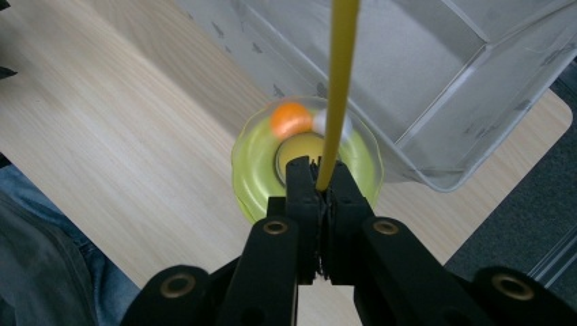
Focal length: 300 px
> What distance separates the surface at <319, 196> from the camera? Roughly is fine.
9 centimetres
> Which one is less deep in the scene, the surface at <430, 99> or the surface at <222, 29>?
The surface at <222, 29>
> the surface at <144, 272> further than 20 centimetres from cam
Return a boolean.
True
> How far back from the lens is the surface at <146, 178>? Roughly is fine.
41 centimetres
